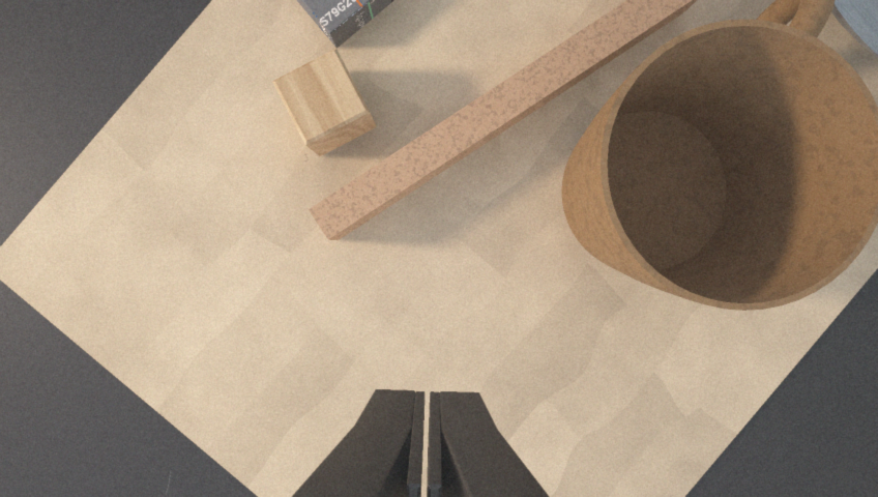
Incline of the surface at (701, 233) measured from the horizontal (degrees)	0
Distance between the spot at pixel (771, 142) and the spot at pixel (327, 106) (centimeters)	17.9
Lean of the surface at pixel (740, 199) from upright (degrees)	7
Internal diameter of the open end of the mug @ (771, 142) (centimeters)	8.7
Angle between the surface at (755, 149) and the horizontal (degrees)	84
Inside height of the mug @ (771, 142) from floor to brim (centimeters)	7.7
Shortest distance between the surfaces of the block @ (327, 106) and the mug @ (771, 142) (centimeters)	8.5
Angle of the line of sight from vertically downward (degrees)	1
